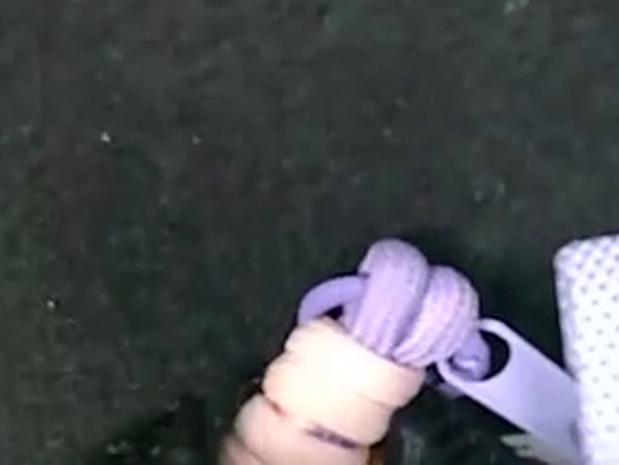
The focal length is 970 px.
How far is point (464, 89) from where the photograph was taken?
101 mm

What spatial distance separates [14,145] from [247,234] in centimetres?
2.7

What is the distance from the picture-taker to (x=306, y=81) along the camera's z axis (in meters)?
0.103

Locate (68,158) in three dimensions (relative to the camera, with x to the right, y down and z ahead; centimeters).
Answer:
(-2.7, -0.8, 11.0)

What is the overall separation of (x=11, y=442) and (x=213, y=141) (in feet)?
0.180

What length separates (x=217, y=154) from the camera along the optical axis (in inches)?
4.24

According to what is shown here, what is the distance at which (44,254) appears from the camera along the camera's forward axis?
0.116 m

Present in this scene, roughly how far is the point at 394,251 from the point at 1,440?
2.42 inches

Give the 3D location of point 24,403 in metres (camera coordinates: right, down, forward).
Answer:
(-0.038, 0.023, 0.128)

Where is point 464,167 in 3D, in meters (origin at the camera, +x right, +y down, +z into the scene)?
(0.017, -0.007, 0.106)

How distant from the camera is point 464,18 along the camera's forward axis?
3.84 inches

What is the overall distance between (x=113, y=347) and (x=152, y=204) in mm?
22

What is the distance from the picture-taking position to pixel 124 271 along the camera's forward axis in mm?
117

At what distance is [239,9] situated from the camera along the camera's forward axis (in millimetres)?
99

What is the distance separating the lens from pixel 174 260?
115mm

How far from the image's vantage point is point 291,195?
0.360 feet

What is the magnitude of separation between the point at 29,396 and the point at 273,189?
0.046m
